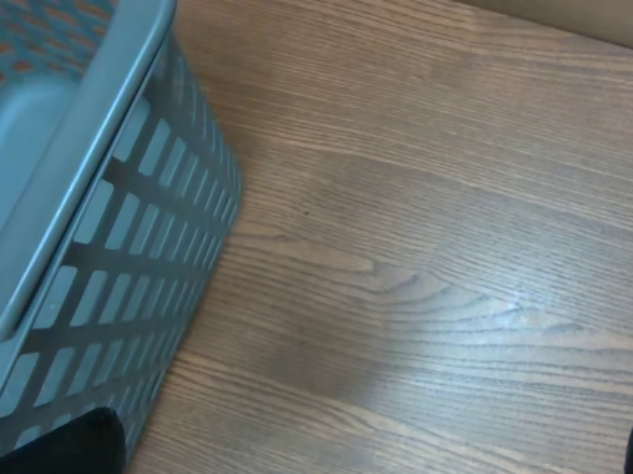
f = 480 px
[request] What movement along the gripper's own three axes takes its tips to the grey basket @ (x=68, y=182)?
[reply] 94 millimeters to the left, 30 millimeters up and 76 millimeters forward, gripper frame.
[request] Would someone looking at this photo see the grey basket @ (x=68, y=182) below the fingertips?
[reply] No.
